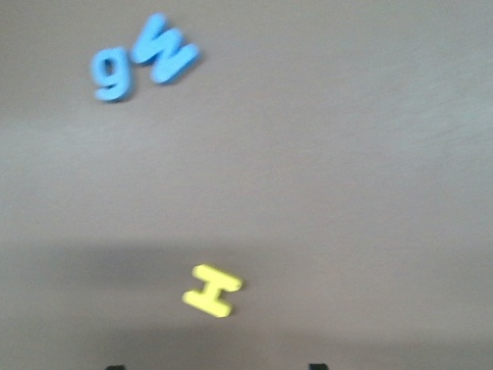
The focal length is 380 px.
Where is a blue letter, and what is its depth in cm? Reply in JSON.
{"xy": [110, 69], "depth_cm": 25.8}
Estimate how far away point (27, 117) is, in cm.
27.6
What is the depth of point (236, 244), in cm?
25.9
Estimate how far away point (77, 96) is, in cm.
26.6
